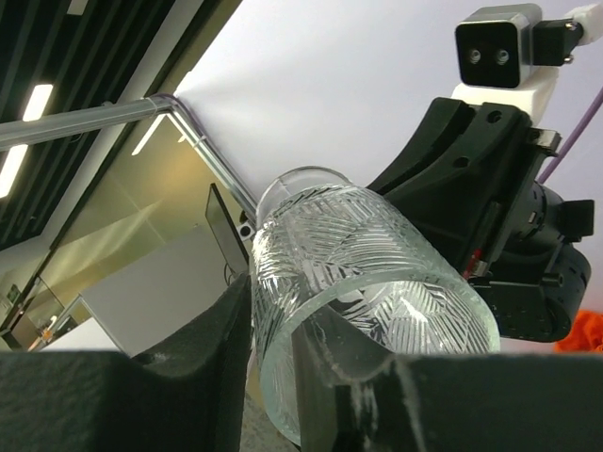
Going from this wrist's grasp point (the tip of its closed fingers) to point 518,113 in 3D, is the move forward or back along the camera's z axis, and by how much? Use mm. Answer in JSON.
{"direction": "forward", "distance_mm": 81}

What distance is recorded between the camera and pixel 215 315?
0.320 feet

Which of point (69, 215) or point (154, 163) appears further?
point (69, 215)

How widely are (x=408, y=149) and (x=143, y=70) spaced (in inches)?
112.92

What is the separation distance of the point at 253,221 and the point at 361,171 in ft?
0.849

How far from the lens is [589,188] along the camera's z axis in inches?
25.93

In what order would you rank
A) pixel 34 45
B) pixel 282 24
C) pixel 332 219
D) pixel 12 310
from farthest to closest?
pixel 12 310, pixel 34 45, pixel 282 24, pixel 332 219

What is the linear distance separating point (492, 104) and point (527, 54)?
3.9 centimetres

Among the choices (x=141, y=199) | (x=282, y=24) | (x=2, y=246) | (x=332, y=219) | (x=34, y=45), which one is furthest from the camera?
(x=2, y=246)

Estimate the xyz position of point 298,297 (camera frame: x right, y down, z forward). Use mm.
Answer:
(-1, 18, 103)

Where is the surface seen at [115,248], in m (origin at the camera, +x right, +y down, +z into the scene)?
(-1.806, 0.214, 3.827)

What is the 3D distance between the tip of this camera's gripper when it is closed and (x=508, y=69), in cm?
20.3

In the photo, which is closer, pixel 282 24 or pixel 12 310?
pixel 282 24

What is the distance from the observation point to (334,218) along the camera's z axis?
0.429ft

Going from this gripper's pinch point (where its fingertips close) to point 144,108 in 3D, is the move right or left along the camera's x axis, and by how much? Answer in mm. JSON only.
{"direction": "left", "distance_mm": 325}

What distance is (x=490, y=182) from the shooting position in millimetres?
233

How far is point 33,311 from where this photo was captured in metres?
4.387

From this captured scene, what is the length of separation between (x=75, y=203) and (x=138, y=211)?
0.641m

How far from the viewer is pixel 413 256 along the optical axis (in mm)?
112

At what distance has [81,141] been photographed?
312.0 cm

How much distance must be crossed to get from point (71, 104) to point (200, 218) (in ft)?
4.039

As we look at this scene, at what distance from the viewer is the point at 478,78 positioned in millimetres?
268

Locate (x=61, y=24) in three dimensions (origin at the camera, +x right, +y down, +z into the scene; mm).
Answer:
(-1214, -1019, 1976)

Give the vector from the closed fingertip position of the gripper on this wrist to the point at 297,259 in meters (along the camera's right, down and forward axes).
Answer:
(0.010, -0.011, -0.033)

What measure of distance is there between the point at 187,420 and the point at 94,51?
9.028ft

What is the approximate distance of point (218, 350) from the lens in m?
0.074

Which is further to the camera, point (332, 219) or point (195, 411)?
point (332, 219)
